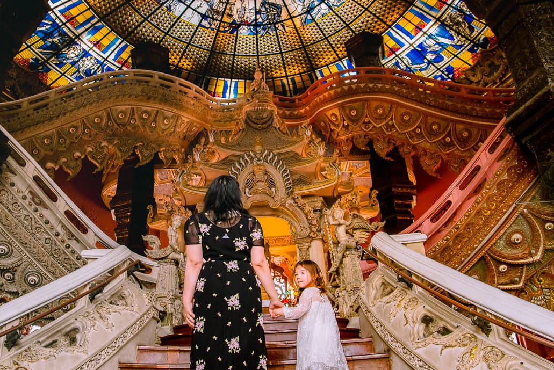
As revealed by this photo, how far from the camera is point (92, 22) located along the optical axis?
465 inches

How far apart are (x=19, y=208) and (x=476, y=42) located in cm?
1218

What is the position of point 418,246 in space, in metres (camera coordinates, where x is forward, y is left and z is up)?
(4.10, -1.41, -0.62)

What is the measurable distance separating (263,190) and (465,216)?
3.09 metres

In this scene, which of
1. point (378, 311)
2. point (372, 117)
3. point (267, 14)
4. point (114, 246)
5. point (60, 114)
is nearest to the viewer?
point (378, 311)

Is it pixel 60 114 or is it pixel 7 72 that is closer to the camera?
pixel 7 72

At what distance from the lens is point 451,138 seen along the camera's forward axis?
10253 mm

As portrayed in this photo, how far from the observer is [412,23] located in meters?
12.9

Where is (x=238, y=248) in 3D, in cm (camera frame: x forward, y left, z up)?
(246, 24, -39)

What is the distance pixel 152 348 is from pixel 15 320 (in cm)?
122

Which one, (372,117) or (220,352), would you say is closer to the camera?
(220,352)

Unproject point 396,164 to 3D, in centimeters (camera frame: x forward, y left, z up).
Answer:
(1137, -331, 57)

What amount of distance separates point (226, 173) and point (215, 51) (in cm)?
844

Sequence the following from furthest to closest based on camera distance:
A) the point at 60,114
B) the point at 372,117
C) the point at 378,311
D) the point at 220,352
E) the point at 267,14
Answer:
the point at 267,14
the point at 372,117
the point at 60,114
the point at 378,311
the point at 220,352

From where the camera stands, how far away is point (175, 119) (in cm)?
1024

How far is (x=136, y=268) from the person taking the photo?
428 centimetres

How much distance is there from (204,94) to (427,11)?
728 cm

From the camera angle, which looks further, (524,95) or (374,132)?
(374,132)

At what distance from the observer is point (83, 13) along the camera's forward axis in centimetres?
1152

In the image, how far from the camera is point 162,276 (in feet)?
14.6

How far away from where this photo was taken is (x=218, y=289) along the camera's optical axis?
7.66ft

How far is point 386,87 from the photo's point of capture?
10488 mm

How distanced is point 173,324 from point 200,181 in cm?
343
